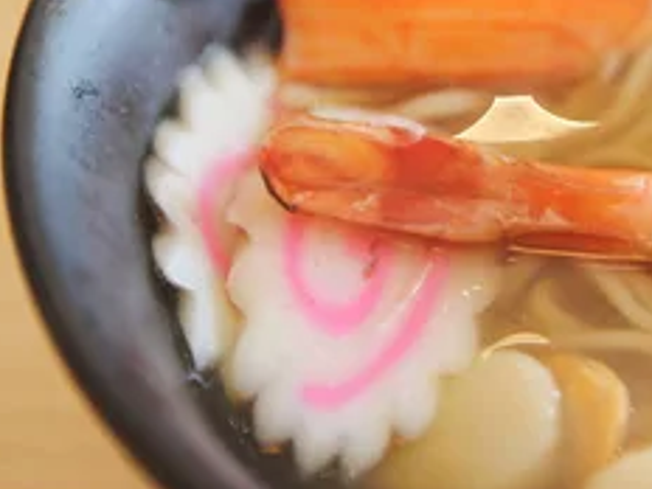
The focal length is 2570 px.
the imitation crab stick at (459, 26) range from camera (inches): 13.3
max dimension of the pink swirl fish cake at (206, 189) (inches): 1.5
